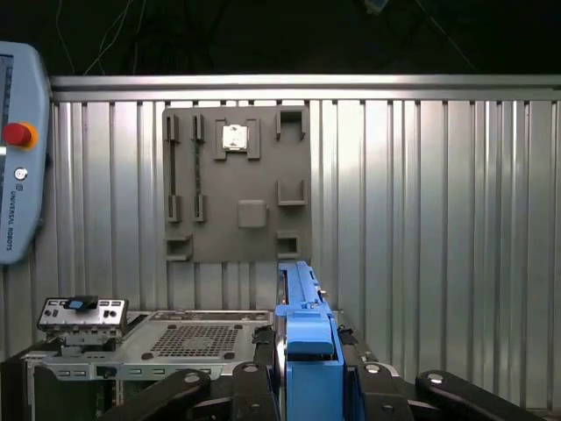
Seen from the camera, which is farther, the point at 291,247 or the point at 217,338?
the point at 291,247

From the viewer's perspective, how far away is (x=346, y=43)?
129.3 cm

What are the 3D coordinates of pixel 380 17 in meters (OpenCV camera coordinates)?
(0.377, -0.738, 1.290)

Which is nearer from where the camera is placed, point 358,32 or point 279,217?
point 279,217

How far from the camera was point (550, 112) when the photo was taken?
49.7cm

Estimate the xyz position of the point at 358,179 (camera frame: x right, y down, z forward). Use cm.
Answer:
(11.2, -5.0, 49.5)

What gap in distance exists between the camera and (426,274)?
499mm

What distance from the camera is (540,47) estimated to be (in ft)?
4.328

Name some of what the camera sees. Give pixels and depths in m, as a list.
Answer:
- teach pendant (18, 149): 0.452 m
- disk (308, 351): 0.124 m
- grey fixture plate (237, 184): 0.486 m

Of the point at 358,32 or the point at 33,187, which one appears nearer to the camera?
the point at 33,187

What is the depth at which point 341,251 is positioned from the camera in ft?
1.631

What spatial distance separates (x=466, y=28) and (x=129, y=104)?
1349 millimetres

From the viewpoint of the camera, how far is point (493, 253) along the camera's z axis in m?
0.499

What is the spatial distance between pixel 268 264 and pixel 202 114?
23.0 centimetres

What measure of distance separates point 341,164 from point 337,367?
39.8cm

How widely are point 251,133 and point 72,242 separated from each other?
30.1cm

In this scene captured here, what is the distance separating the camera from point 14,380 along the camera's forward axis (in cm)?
32.7

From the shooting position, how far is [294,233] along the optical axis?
0.455 meters
